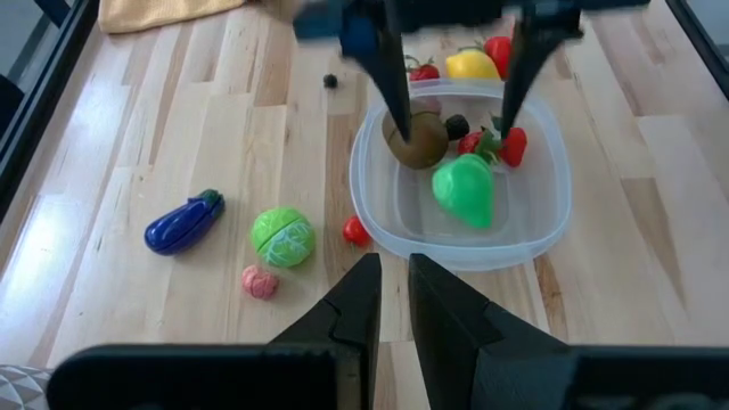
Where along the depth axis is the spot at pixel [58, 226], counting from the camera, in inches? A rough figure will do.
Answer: 14 inches
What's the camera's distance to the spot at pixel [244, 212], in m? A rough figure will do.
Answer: 0.34 metres
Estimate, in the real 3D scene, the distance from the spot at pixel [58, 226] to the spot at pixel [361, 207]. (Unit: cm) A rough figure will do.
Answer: 29 centimetres
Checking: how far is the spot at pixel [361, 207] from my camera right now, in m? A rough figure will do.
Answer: 0.33 metres
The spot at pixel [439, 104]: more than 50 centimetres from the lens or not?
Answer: no
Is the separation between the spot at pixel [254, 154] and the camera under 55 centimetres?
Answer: yes
